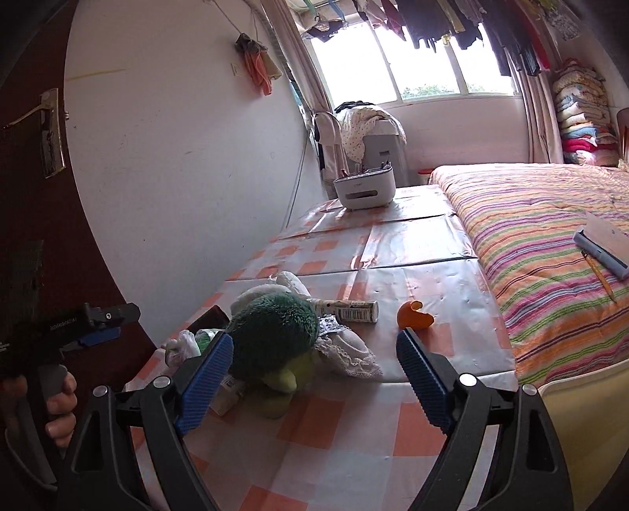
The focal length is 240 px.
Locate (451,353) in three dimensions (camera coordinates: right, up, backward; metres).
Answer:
(0.148, -0.094, -0.221)

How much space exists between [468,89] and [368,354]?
2956 mm

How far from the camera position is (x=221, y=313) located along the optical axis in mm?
375

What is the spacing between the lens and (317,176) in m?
1.60

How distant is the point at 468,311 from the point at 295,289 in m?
0.27

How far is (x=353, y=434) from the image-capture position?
17.9 cm

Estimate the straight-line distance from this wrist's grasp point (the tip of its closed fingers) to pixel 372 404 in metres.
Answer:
0.13

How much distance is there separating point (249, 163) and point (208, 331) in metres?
0.88

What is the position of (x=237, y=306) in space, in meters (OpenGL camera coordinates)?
(-0.115, -0.058, -0.345)

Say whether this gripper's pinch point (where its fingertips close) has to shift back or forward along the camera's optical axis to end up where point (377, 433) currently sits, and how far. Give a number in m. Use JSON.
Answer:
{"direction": "forward", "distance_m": 0.043}

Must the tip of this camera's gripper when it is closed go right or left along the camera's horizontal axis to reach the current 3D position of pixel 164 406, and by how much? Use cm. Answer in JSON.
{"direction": "left", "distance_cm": 5.0}

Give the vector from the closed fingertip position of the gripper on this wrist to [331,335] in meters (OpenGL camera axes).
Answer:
(0.016, -0.032, -0.108)

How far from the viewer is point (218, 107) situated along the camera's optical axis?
791mm

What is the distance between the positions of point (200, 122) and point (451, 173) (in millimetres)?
1167

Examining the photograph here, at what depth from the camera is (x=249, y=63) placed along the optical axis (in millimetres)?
902

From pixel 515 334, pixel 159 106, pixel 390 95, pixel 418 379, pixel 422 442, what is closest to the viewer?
pixel 418 379

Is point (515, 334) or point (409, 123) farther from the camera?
point (409, 123)

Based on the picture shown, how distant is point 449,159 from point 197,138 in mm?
2449

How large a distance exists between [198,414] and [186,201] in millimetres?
772

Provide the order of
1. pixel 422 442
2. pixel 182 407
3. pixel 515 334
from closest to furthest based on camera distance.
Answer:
pixel 182 407, pixel 422 442, pixel 515 334

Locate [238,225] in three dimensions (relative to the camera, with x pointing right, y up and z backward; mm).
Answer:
(-300, 165, -912)

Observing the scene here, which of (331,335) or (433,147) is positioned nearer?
(331,335)

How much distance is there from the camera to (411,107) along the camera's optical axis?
199.6 centimetres

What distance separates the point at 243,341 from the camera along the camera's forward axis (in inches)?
8.03

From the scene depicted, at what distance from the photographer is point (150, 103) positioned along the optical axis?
0.51 meters

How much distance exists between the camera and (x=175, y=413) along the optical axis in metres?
0.06

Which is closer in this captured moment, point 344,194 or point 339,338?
point 339,338
